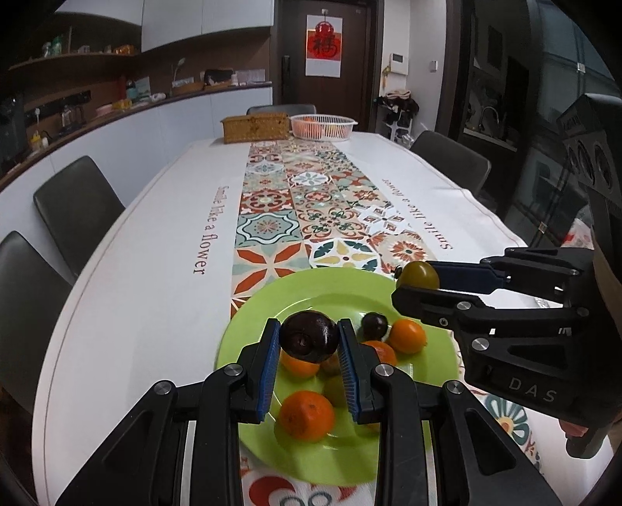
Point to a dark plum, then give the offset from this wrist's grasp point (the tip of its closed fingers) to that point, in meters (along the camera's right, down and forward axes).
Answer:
(309, 337), offset (0.001, -0.002, -0.028)

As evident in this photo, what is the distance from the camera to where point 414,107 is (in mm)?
1568

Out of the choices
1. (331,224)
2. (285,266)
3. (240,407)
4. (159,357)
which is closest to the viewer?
(240,407)

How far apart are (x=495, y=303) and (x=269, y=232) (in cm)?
34.6

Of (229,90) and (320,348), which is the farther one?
(229,90)

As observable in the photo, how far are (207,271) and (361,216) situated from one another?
261 millimetres

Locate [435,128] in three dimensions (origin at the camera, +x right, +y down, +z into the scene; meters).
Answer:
(0.993, -1.057, 1.446)

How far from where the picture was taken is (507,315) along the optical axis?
7.1cm

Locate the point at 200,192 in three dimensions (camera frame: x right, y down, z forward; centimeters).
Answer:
(-23.4, -15.5, 46.4)

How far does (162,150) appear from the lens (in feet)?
4.558

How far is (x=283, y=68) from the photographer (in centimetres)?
158.3

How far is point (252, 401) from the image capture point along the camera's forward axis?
0.220 ft

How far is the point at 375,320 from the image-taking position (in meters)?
0.209

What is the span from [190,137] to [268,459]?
193.7cm

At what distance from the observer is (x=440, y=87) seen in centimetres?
123.7

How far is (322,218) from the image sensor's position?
38.6 cm

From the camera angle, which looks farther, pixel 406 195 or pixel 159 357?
pixel 406 195

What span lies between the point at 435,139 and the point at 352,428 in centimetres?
86.8

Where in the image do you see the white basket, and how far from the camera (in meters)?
[325,127], 0.783 meters
